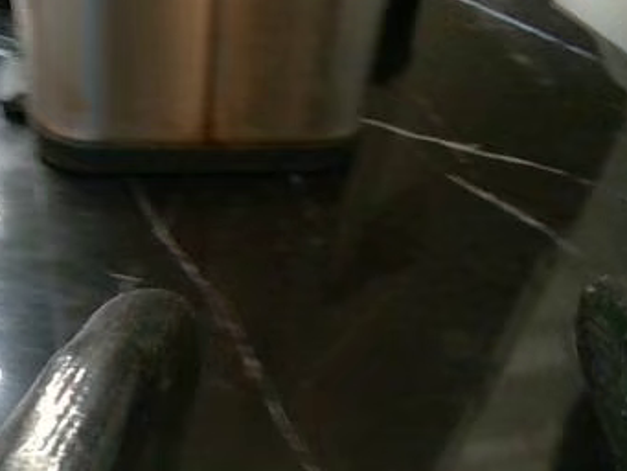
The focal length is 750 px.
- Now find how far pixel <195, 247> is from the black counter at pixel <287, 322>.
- Approximately 3.7 centimeters
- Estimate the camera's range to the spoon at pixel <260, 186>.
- Not visible
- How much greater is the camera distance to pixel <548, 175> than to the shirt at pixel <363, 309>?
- No shirt in view
